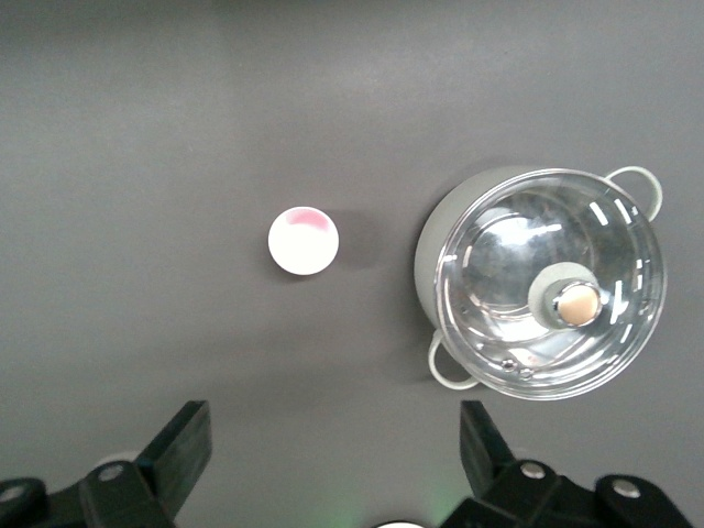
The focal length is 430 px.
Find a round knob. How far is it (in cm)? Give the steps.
Location: (578, 303)
Edge pixels: (554, 304), (601, 304)
Span in the image = 601 - 554 = 47 px
Real span ~ 4.2 cm
Distance = focal length * real span / span in the image = 430 * 4.2 / 47 = 38.4 cm
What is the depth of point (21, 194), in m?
0.531
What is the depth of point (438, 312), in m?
0.449
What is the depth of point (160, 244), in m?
0.551
